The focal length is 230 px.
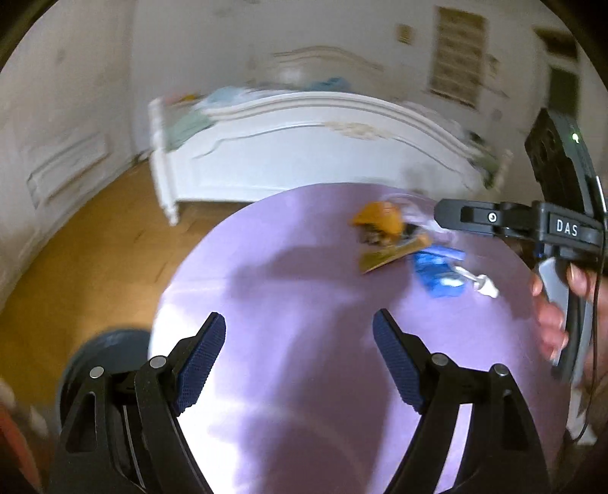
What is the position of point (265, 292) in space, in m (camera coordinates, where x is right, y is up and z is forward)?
(-0.030, -0.036, 0.218)

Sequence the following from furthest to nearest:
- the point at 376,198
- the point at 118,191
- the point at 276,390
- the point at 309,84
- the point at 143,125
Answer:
the point at 309,84 > the point at 143,125 > the point at 118,191 > the point at 376,198 > the point at 276,390

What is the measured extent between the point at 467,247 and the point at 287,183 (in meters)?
0.907

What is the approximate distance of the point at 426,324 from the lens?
0.203 meters

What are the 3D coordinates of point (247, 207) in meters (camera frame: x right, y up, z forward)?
(-0.071, 0.065, 0.319)

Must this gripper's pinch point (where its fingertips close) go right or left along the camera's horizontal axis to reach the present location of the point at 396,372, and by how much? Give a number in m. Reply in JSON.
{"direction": "right", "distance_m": 0.040}

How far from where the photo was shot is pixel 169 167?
0.998 metres

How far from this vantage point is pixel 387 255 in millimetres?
261

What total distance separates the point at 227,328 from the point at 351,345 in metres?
0.105

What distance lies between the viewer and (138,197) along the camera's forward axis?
144.5 cm

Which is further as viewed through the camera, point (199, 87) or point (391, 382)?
point (199, 87)

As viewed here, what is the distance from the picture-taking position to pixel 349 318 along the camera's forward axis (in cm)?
20.5

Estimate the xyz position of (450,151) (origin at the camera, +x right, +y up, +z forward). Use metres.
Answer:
(0.757, 0.507, 0.904)

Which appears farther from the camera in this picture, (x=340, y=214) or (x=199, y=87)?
(x=199, y=87)

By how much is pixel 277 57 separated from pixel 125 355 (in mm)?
3125

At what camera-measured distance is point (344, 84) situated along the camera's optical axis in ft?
7.207

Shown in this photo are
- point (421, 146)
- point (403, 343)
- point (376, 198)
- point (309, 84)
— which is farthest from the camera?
point (309, 84)

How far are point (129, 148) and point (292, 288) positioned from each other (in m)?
2.674

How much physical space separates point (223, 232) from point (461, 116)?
3208 millimetres

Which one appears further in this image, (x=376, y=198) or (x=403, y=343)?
(x=376, y=198)

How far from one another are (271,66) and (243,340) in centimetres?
309.6

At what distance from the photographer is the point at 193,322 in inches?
7.14

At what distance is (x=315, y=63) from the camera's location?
215.0 cm

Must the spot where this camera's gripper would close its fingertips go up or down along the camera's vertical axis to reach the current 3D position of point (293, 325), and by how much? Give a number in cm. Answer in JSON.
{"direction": "down", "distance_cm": 2.6}

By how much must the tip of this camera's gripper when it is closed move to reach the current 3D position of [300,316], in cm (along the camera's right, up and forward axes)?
(0.3, -2.1, 7.3)

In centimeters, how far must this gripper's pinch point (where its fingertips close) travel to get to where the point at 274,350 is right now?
6.4

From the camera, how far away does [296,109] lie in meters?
0.838
